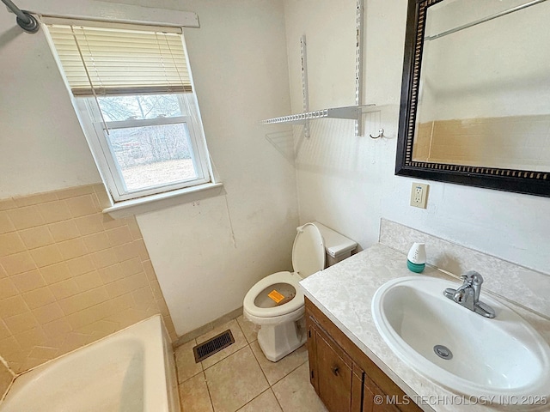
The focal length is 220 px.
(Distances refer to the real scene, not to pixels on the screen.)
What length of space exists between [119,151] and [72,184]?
0.91 ft

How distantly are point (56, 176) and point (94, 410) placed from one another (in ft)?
4.30

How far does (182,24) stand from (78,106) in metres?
0.69

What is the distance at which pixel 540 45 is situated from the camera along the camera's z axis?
2.01 feet

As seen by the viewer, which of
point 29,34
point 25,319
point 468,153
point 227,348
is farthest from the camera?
point 227,348

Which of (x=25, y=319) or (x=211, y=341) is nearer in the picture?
(x=25, y=319)

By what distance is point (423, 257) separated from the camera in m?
0.96

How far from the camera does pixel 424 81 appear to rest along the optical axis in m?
0.86

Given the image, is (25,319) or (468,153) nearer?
(468,153)

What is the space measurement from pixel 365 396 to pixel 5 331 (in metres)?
1.76

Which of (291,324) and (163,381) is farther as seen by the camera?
(291,324)

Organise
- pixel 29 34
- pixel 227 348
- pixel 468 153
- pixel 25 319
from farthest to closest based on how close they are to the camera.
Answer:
pixel 227 348 > pixel 25 319 > pixel 29 34 > pixel 468 153

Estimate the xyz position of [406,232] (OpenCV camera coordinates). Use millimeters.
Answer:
(650, 129, 1082)

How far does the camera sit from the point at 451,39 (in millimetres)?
772

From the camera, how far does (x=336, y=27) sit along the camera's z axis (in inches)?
44.1

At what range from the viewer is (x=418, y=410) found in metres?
0.59

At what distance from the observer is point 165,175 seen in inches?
54.8

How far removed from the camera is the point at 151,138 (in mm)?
1306

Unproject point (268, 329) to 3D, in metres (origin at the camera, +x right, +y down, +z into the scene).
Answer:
(-0.04, 0.83, 1.48)

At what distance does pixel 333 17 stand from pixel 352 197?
95 cm

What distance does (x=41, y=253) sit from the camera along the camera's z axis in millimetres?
1122

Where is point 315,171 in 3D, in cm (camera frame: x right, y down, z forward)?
(29, -25, 155)

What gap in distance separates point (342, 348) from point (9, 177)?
1.64 meters
